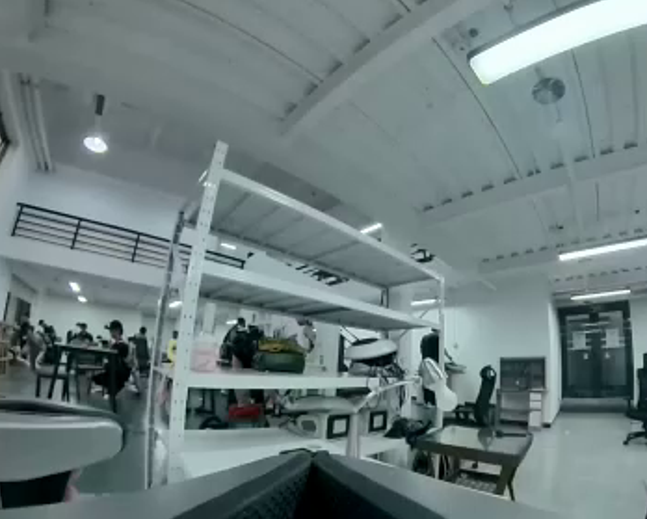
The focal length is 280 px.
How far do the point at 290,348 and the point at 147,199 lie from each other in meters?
6.477

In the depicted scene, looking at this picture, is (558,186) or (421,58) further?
(558,186)

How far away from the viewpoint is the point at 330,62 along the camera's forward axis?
1643mm

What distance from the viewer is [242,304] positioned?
1.661 metres

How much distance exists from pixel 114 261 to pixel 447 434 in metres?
6.887

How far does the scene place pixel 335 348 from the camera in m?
4.217

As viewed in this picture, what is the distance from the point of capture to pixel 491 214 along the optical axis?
10.098ft

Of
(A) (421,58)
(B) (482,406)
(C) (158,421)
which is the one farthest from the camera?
(B) (482,406)

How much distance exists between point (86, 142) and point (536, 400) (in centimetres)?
967.0

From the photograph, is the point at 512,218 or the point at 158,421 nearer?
the point at 158,421

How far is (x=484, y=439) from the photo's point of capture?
1.363 meters

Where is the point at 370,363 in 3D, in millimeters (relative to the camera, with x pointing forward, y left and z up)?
(1597, -291, -623)

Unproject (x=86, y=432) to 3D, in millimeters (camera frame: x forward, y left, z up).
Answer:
(104, 129, -87)

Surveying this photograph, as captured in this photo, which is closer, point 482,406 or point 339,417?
point 339,417

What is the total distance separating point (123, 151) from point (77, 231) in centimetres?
209.3

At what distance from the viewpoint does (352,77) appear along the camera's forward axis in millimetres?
1522

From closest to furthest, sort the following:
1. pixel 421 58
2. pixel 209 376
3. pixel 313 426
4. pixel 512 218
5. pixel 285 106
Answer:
pixel 209 376
pixel 313 426
pixel 421 58
pixel 285 106
pixel 512 218

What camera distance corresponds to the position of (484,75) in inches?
48.51

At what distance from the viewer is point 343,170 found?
8.663 feet

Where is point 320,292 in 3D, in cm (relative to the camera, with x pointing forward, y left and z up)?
(133.2, 1.3, -15.9)

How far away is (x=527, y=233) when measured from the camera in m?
3.336

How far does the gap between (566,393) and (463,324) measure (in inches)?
104.37

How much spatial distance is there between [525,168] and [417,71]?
56.43 inches
